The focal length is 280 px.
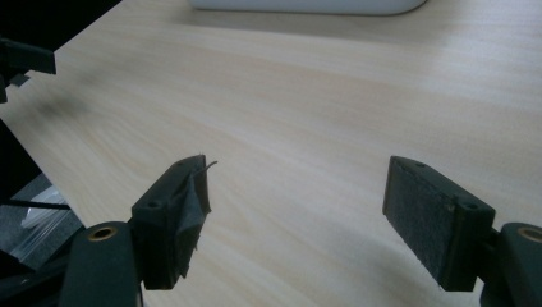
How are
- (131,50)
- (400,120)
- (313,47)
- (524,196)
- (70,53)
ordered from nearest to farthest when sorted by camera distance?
(524,196) < (400,120) < (313,47) < (131,50) < (70,53)

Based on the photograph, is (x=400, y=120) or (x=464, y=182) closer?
(x=464, y=182)

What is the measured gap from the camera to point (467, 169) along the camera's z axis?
0.459 ft

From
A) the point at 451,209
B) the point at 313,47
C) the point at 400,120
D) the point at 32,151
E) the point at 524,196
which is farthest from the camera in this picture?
the point at 32,151

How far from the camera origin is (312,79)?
214mm

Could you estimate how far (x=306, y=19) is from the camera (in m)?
0.27

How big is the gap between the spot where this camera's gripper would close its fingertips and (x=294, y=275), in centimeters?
6.0

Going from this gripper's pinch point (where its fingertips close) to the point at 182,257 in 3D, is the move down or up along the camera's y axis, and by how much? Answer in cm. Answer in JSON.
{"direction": "down", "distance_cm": 2.2}

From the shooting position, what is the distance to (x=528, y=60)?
16.3 cm

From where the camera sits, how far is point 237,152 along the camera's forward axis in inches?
7.75

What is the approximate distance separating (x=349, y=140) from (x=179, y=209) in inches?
4.87

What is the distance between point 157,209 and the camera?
0.07 meters

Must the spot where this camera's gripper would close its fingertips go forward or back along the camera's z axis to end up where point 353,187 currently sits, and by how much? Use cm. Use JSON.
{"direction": "forward", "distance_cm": 4.1}

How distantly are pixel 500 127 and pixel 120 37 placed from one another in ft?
1.46

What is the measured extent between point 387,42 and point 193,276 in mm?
210

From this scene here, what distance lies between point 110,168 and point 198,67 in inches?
4.96

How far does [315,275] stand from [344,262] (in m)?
0.02

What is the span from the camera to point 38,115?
1.102 ft

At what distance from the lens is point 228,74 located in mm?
255

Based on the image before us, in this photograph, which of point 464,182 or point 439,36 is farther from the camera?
point 439,36

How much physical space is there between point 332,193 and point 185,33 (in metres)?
0.28

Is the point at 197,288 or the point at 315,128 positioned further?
the point at 315,128

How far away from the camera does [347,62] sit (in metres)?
0.21

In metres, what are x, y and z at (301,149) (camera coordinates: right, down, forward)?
(0.020, -0.003, 0.181)

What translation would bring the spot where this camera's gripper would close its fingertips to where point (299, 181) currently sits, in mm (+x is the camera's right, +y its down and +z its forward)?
(9, 10, 55)

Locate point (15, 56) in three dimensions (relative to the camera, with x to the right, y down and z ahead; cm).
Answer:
(-25.5, -9.7, 27.7)

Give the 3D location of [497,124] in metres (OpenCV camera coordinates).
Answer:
(0.122, -0.015, 0.148)
